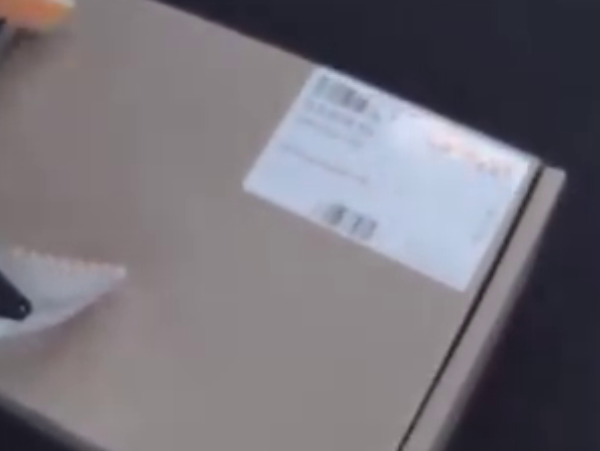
What is the true length of the white label, not its size in pixels?
=> It's about 0.071 m long.
Depth estimate for the white label, please.
=> 0.311 m, roughly.
